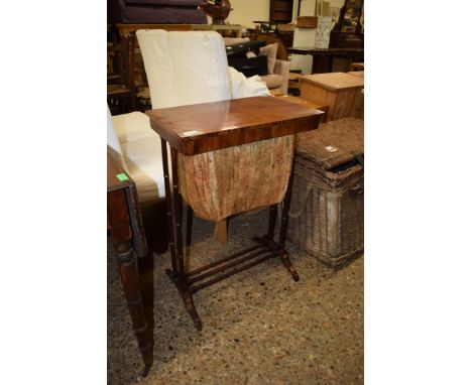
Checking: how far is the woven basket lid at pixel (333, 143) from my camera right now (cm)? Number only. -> 224
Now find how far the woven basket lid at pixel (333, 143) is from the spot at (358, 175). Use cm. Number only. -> 20
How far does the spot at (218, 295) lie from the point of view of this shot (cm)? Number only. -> 205
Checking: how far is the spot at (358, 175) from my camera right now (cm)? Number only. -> 215
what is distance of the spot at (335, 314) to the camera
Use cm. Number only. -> 195
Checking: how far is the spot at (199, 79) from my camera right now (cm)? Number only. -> 219
